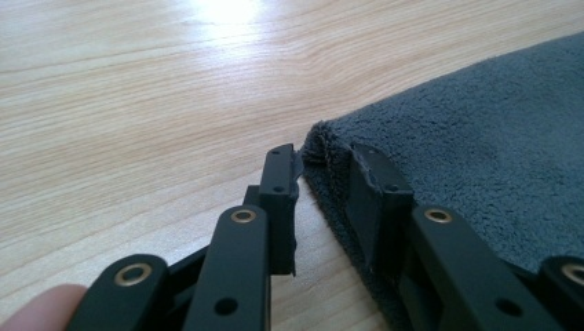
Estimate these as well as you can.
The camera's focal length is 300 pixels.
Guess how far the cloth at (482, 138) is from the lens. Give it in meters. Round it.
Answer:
0.12
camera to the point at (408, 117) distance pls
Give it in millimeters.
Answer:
109
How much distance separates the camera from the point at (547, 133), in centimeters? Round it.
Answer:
13
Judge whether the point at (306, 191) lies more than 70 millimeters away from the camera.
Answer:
Yep.
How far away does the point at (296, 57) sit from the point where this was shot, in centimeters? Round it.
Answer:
16
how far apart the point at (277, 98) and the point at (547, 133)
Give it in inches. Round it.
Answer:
5
